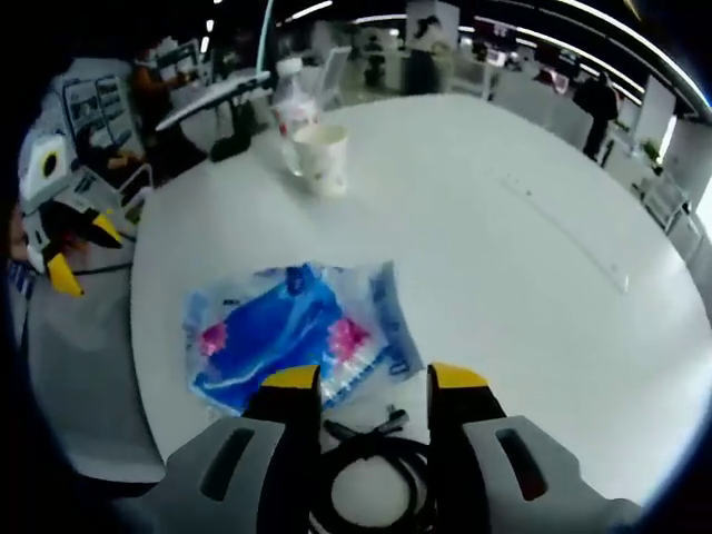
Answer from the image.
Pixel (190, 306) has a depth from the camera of 18 cm.
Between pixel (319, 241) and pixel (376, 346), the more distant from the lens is pixel (319, 241).
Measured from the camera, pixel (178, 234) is 26 cm away.
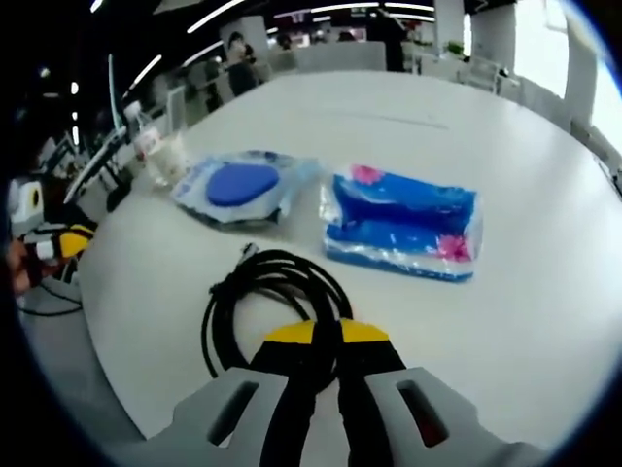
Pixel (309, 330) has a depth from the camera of 9 cm.
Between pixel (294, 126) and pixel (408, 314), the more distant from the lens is pixel (294, 126).
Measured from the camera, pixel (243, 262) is 15 cm away.
